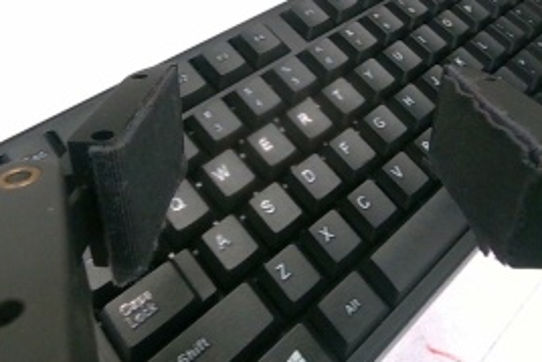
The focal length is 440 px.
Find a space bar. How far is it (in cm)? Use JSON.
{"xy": [409, 253], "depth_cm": 14.6}
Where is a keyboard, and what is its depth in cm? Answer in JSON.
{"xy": [316, 243], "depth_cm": 14.1}
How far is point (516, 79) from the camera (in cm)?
19.5
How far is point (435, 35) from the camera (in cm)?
19.9
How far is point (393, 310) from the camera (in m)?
0.14
